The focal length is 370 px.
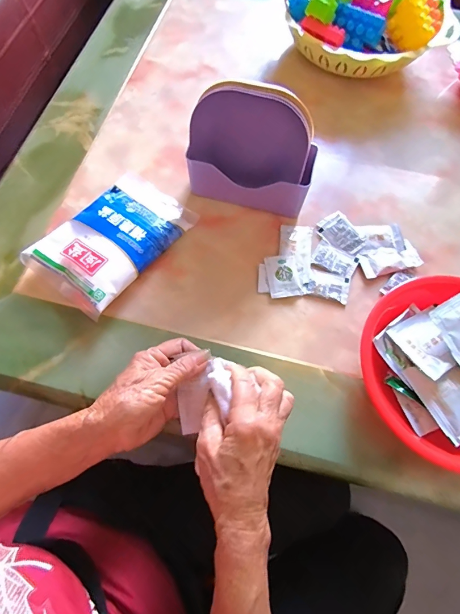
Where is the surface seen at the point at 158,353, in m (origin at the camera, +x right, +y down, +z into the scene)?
(-0.067, 0.044, 0.349)

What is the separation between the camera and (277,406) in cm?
32.2

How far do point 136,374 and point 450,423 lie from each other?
295 millimetres

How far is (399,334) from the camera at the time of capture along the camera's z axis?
1.261 feet

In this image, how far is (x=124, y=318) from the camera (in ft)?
1.344

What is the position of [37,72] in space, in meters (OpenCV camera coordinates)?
(-0.475, -0.577, 0.917)

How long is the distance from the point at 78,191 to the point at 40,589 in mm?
406

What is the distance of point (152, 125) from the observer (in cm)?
52.4

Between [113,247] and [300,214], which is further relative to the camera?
[300,214]

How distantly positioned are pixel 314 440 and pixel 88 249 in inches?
12.22

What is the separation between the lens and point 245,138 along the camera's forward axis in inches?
16.32

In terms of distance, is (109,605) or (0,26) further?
(0,26)

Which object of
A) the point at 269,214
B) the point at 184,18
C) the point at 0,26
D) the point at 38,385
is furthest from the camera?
the point at 0,26

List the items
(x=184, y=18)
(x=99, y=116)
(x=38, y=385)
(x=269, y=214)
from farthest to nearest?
(x=184, y=18) → (x=99, y=116) → (x=269, y=214) → (x=38, y=385)

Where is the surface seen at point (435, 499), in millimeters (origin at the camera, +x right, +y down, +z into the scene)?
(196, 183, 355)

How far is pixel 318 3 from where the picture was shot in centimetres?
48.3

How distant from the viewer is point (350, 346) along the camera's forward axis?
406 mm

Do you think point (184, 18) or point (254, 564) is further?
point (184, 18)

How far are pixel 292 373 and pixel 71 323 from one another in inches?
9.53

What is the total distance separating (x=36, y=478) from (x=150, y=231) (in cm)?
26.5

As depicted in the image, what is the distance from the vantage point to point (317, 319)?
41.7 centimetres

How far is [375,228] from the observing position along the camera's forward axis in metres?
0.453

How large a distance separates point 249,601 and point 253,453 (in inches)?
3.81
